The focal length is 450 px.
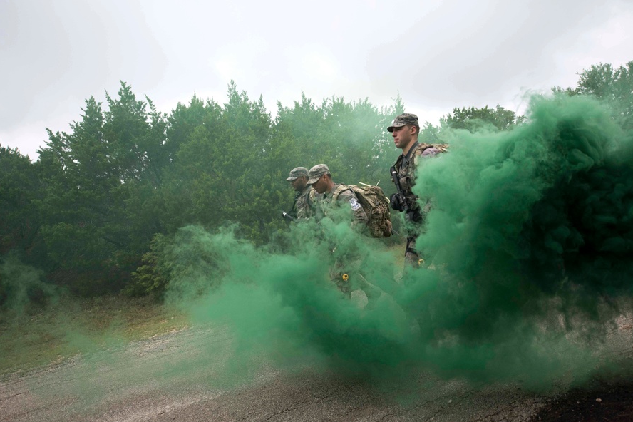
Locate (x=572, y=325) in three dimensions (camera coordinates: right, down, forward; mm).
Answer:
(2059, 922, 3581)

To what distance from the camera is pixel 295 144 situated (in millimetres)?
15973

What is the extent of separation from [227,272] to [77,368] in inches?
96.4

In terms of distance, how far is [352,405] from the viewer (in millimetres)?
3857

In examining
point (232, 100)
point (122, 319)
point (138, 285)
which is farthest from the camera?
point (232, 100)

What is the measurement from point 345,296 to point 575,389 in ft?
7.30

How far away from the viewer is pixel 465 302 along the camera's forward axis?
3.66 metres

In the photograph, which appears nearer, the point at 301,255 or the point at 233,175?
the point at 301,255

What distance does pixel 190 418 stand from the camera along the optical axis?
3.99 meters

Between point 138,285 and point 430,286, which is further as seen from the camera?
point 138,285

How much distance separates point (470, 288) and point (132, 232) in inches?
499

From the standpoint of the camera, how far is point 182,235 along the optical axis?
39.2ft

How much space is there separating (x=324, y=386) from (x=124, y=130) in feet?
48.5

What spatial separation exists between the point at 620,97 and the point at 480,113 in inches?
215

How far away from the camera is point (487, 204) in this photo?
11.3ft

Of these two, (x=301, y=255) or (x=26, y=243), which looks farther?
(x=26, y=243)

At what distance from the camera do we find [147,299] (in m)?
12.4

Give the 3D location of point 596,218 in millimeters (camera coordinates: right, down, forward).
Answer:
(2030, 54, 3224)

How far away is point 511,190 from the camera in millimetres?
3314

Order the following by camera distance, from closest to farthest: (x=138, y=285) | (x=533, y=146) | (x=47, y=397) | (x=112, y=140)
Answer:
(x=533, y=146)
(x=47, y=397)
(x=138, y=285)
(x=112, y=140)

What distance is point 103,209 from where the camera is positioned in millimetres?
14761

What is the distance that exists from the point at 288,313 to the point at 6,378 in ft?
13.9

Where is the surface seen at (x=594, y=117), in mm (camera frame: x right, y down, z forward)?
(2059, -689, 3301)
